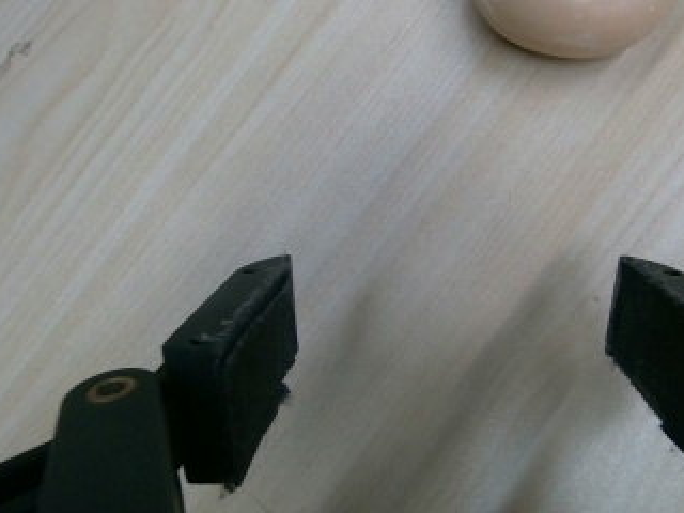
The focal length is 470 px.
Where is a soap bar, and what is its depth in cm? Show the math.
Location: (571, 28)
Edges: (494, 28), (653, 28)
Size in pixels = 653 - 494 = 159 px
Actual size ≈ 3.8 cm
Depth = focal length * actual size / size in pixels = 470 * 3.8 / 159 = 11.2 cm
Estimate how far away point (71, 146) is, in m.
0.141
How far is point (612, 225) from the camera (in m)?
0.123
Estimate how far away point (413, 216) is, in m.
0.128
